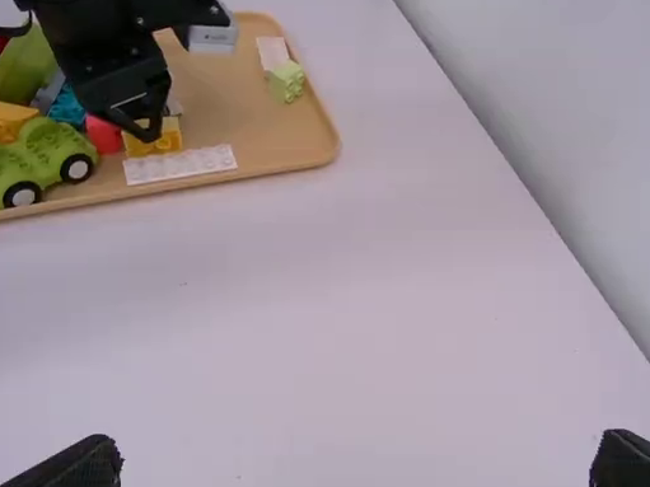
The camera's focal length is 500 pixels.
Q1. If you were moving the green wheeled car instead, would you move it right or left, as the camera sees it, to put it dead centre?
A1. right

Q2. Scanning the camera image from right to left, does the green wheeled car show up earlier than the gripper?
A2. no

